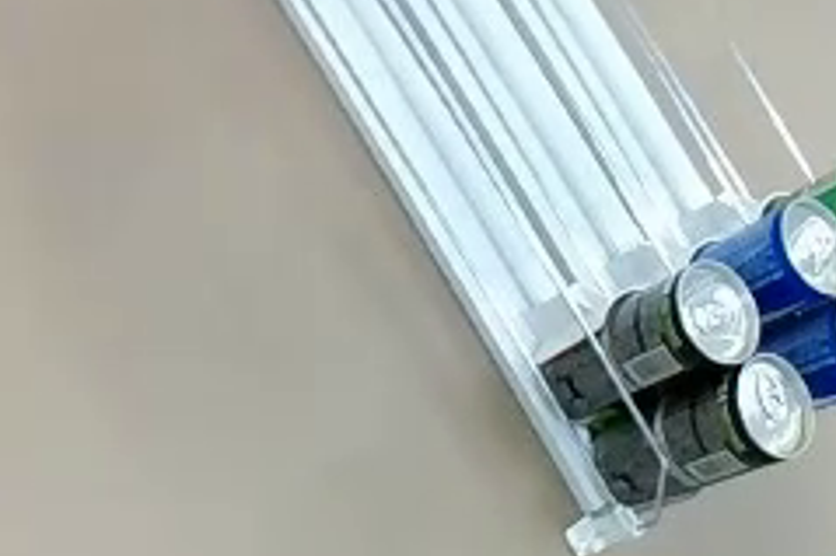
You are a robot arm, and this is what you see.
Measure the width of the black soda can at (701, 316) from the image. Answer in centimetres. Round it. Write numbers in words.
Four centimetres
